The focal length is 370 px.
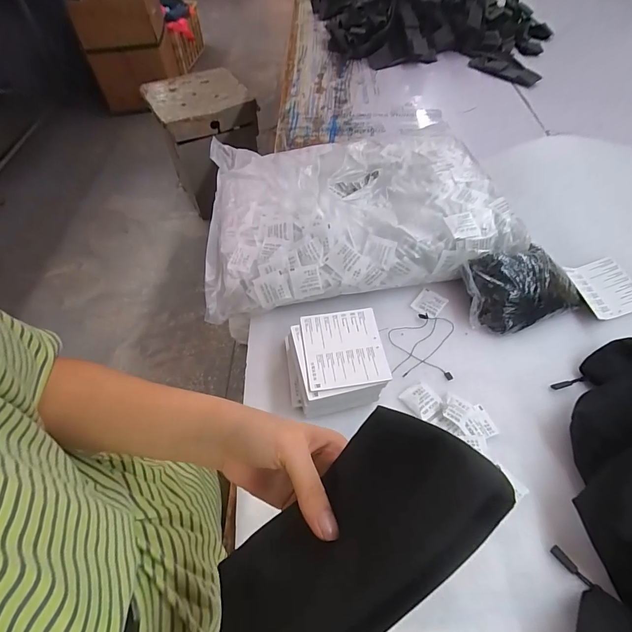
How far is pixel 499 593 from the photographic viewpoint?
34.2 cm

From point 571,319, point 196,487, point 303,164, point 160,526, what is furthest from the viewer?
point 303,164

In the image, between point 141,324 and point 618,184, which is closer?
point 618,184

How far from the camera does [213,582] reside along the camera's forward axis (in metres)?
0.311

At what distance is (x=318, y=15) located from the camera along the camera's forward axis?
4.290ft

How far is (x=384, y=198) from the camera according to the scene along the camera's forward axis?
53.7 centimetres

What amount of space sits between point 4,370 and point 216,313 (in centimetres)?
29.2

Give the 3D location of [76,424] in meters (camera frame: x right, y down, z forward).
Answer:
(-0.210, 0.095, 0.324)

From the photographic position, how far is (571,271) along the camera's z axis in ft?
1.777

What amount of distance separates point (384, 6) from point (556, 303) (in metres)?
1.078

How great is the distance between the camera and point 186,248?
1902 mm

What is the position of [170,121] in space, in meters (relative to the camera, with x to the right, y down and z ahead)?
(-0.600, -0.800, 1.522)

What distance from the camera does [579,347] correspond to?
488 mm

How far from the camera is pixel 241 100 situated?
158.8 centimetres

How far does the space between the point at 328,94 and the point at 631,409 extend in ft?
3.083

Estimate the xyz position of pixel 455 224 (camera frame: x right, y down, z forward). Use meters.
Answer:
(0.192, -0.126, 0.509)

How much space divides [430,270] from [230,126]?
4.811ft

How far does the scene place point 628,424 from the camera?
39.9cm

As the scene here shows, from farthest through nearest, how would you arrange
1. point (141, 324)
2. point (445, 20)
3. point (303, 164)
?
1. point (141, 324)
2. point (445, 20)
3. point (303, 164)

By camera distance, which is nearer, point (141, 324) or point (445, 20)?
point (445, 20)

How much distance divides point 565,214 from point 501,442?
402mm

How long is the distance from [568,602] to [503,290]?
0.332 m

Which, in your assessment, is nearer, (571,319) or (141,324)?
(571,319)
